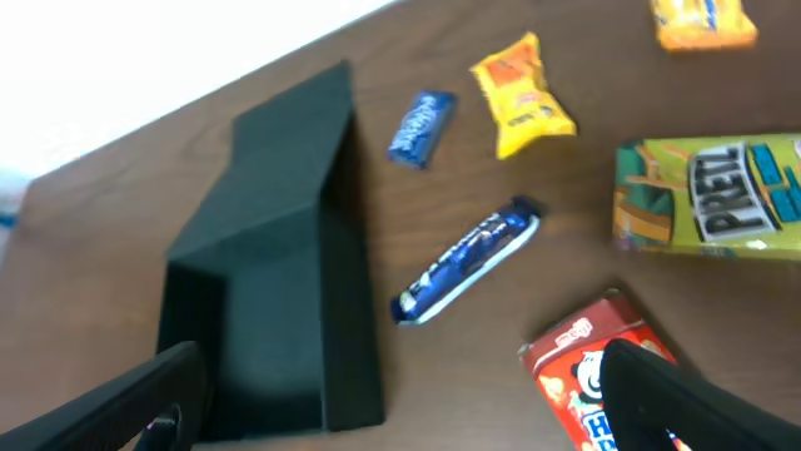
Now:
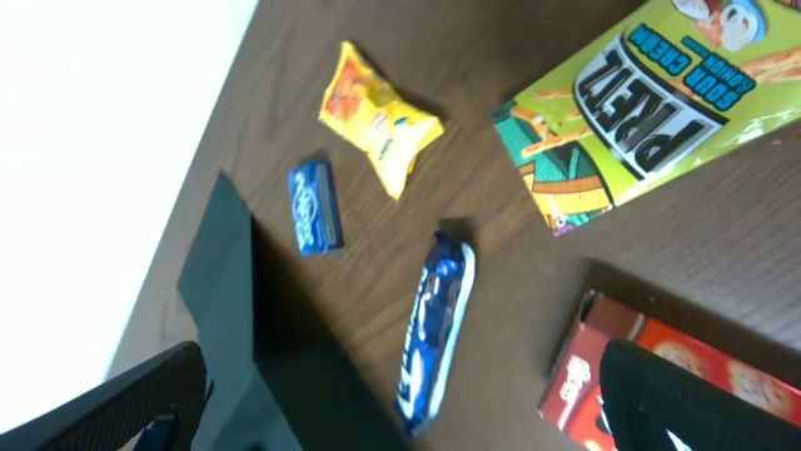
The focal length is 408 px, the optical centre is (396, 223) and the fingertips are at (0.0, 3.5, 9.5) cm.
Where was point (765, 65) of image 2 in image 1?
out of view
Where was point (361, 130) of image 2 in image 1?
[508, 96]
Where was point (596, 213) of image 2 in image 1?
[653, 242]
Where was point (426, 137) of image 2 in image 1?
[558, 129]
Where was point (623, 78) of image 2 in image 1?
[730, 168]
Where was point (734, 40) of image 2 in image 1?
out of view
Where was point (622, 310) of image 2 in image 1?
[631, 311]
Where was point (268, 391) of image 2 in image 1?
[315, 225]
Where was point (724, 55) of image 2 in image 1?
out of view
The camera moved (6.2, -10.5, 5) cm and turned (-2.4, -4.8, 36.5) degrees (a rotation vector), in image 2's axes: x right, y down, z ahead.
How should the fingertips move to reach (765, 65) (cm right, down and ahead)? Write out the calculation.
Same point in image 1: out of view, so can't triangulate
Depth ≈ 15.8 cm
Right of the camera ≈ 14.5 cm
Down from the camera ≈ -6.2 cm
From the fingertips = (right, down, depth) − fingertips = (14.5, -6.2, 15.8) − (0.0, 3.5, 9.5) = (14.5, -9.7, 6.3) cm
Between the fingers? no
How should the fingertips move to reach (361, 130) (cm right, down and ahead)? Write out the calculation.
Same point in image 1: (508, 96)
Lens distortion: small
Corrected for the turn = (508, 96) rotated by (2.4, 4.8, -36.5) degrees = (438, 21)
Parallax in y = 21 − 130 = -109 px
Pixels from centre = 21 − 223 = -202 px
Depth = (focal length × move down − pixels from centre × move ahead) / parallax = (408 × (-10.5) − (-202) × 5) / (-109) = (-4284 − (-1010)) / (-109) = -3274 / (-109) = 30.0 cm
Right of the camera = (x − centre x) × depth / focal length = (361 − 396) × 30.0 / 408 = -2.6 cm
Down from the camera = (y − centre y) × depth / focal length = (130 − 223) × 30.0 / 408 = -6.8 cm
From the fingertips = (right, down, depth) − fingertips = (-2.6, -6.8, 30.0) − (0.0, 3.5, 9.5) = (-2.6, -10.3, 20.5) cm
Between the fingers? no
